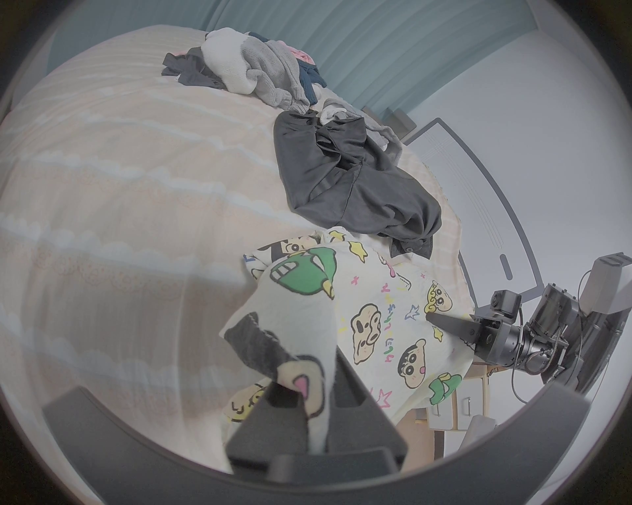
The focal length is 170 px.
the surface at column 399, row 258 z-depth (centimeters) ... 31.7
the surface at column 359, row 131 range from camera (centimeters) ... 31.7
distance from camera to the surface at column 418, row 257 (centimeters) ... 38.6
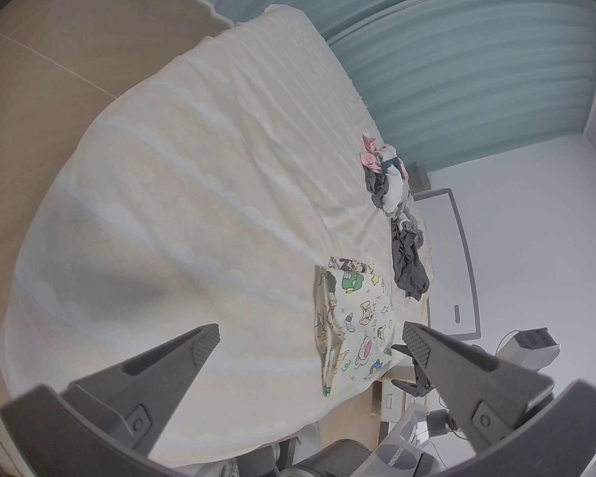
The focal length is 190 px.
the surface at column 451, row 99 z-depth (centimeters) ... 104.5
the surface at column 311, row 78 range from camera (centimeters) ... 46.5
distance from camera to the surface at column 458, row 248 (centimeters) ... 143.0
